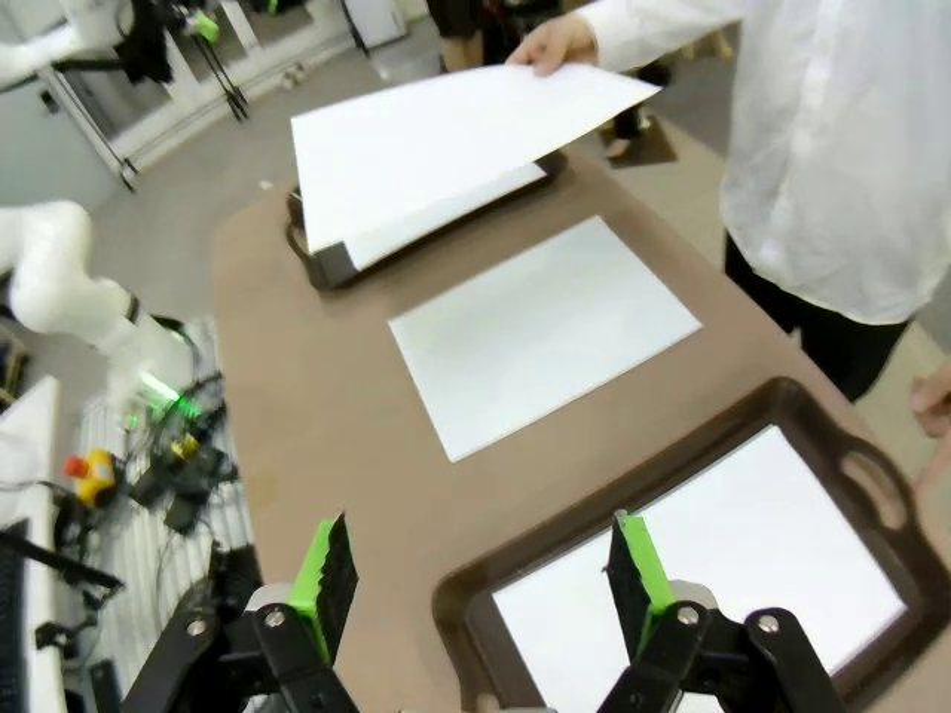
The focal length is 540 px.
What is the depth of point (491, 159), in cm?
37.6
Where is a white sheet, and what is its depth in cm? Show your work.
Location: (543, 327)
Edge pixels: (420, 393), (651, 272)
Span in the image = √((651 − 420)² + (393 − 272)²) = 261 px
Physical span ≈ 29.2 cm
Depth = focal length × physical span ÷ span in the image = 540 × 29.2 ÷ 261 = 60.4 cm
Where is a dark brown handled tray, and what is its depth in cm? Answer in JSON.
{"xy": [856, 474], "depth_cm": 38.6}
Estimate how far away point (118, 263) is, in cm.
291.3
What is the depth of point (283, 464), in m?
0.575
